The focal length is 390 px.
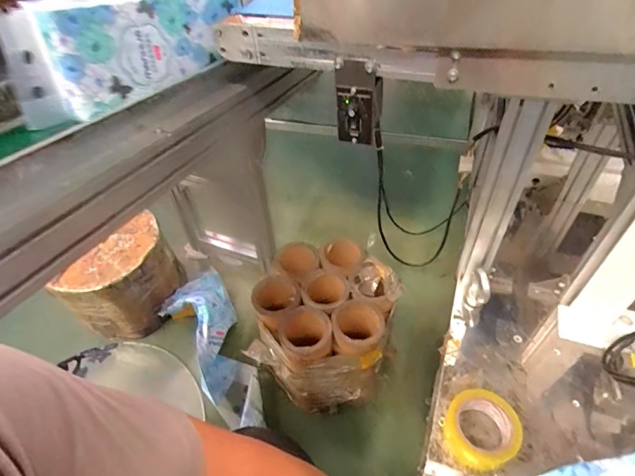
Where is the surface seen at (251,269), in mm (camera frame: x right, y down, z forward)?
(-188, 91, 1115)

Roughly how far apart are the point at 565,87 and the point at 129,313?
0.957 metres

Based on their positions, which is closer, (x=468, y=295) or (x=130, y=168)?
(x=130, y=168)

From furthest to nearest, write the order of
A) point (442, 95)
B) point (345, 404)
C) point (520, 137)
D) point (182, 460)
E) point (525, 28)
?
point (442, 95)
point (345, 404)
point (520, 137)
point (525, 28)
point (182, 460)

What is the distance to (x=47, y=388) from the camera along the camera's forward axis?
0.795 feet

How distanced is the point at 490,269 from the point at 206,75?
2.156ft

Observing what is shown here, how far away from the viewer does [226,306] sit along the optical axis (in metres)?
1.018

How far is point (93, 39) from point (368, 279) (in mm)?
599

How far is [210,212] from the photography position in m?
1.071

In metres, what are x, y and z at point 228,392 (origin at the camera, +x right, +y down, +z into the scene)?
(-0.212, 0.367, 0.924)

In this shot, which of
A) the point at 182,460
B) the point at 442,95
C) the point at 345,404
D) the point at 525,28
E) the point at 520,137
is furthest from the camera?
the point at 442,95

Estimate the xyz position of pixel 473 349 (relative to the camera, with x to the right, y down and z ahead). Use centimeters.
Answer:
(30.0, 21.4, 75.2)

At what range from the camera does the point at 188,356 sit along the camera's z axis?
100.4 centimetres

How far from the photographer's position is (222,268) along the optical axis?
1.192m

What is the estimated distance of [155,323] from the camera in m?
0.995

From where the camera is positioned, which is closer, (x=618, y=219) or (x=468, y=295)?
(x=618, y=219)

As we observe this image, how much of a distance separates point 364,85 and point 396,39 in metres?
0.091

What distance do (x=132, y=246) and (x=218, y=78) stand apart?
453 millimetres

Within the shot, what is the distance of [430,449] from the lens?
63.7 centimetres

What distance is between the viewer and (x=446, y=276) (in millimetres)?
1128

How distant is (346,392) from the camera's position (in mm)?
800

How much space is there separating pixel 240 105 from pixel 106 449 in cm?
60.2

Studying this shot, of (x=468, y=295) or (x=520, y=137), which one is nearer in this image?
(x=520, y=137)
